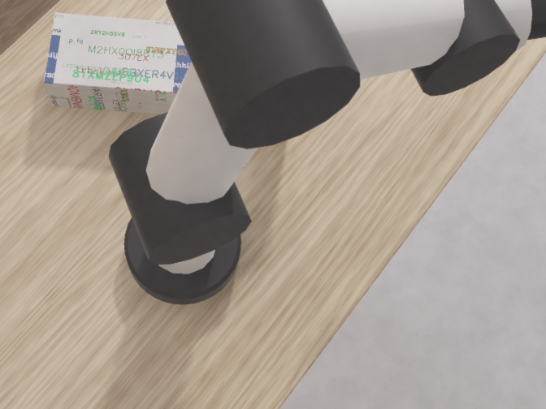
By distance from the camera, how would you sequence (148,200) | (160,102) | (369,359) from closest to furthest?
(148,200) → (160,102) → (369,359)

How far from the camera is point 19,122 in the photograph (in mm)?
946

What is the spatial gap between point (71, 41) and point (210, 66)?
0.475 meters

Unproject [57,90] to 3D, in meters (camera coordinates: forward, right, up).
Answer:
(0.918, -0.253, 0.134)

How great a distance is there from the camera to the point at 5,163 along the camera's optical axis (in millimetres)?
927

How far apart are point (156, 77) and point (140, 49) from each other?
0.042 meters

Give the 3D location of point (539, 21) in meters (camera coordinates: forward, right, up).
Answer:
(0.743, 0.252, 0.174)

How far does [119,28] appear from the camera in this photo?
3.067 feet

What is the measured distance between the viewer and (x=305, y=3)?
50.3 cm

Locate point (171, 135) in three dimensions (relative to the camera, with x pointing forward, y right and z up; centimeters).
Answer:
(61.6, -8.0, 5.4)

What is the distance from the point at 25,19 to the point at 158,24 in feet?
2.477

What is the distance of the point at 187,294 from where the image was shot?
2.810 ft

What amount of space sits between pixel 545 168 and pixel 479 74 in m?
1.351

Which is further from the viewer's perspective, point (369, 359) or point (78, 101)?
point (369, 359)

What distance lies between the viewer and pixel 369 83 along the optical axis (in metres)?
1.007

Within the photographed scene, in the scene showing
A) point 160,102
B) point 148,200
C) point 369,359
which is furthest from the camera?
point 369,359

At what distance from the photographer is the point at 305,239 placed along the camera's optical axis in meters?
0.927

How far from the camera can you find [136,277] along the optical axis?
33.90 inches

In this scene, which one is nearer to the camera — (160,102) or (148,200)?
(148,200)

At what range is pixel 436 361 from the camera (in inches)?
71.86

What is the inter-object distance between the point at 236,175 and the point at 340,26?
162 mm

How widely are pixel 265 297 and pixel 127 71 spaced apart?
0.308m
